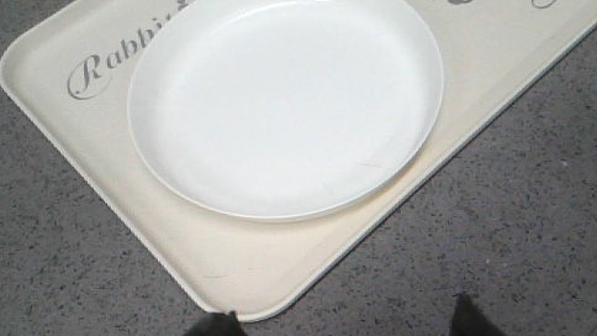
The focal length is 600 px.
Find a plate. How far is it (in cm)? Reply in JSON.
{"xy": [286, 94], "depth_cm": 36.9}
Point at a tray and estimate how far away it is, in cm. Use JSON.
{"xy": [506, 14], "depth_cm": 38.8}
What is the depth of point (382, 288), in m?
0.307
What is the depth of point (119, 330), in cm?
31.0
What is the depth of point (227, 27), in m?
0.397
